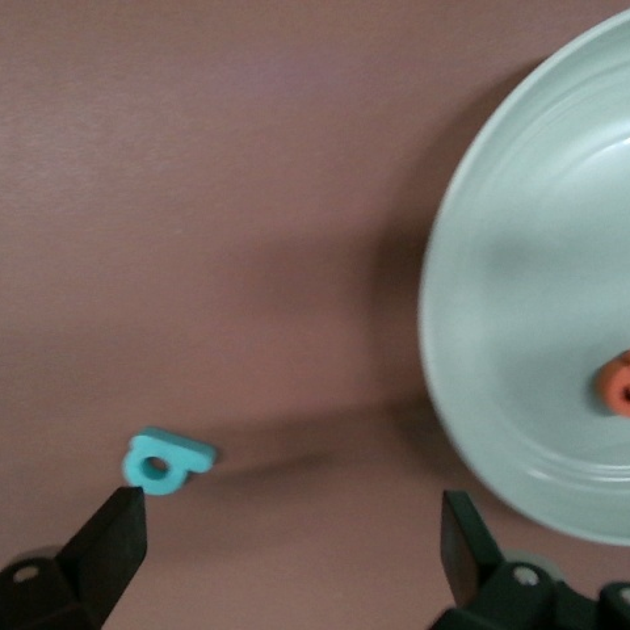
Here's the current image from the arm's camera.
The green plate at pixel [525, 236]: lateral and vertical shift needed to align the TCP in m? Right: 0.084 m, then up: 0.086 m
Quick check: fingertips to the green plate, along the approach axis, how far in m? About 0.035 m
